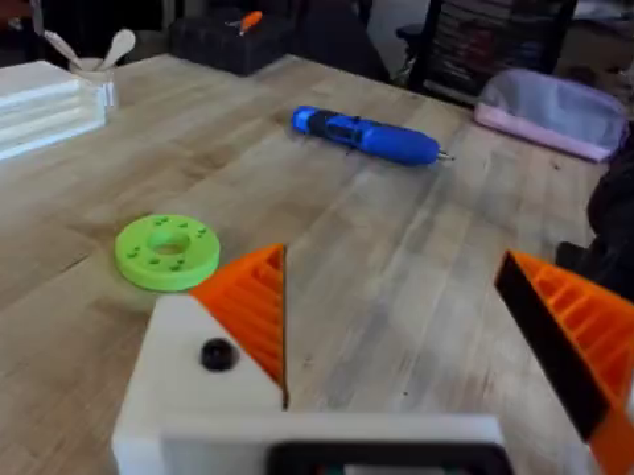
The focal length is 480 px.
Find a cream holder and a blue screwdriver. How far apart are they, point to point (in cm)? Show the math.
Cream holder: pixel (8, 111), depth: about 54.7 cm
Blue screwdriver: pixel (369, 135), depth: about 66.0 cm
Offset in the image plane: about 43.2 cm
Depth offset = 66.0 - 54.7 = 11.3 cm
Distance = sqrt(offset in the image plane^2 + depth offset^2) = sqrt(43.2^2 + 11.3^2) = 44.7 cm
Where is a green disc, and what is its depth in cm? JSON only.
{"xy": [167, 251], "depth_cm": 43.8}
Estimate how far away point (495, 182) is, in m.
0.683
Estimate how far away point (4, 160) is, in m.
0.534
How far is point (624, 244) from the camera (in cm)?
39.6
